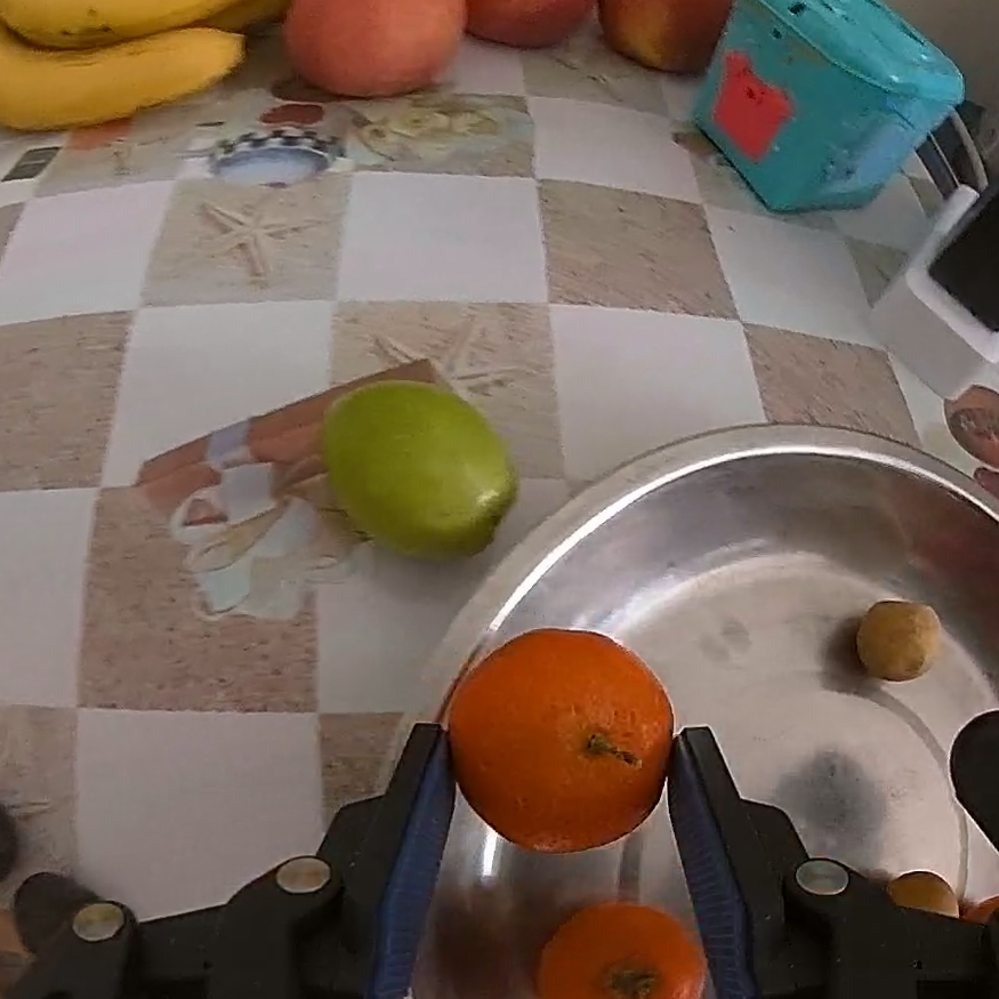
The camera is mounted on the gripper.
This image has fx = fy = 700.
Question: In a left-to-right mirrored copy of this picture, which half holds the teal box seen at <816, 97>: right or left?
Answer: Left

Question: Cropping in from just one edge, from which edge, top or bottom, would the orange seen at <563, 725> survive longer than the green fruit seen at <417, 468>?
Answer: Top

